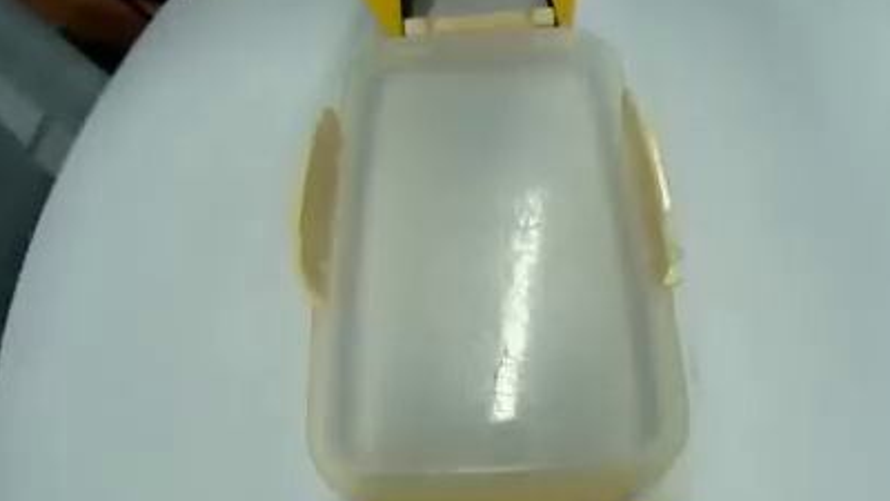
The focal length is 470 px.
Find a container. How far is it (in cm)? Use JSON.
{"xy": [490, 257], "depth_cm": 14.6}
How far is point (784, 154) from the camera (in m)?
0.17
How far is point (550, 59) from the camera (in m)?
0.18
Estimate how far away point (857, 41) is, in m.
0.22
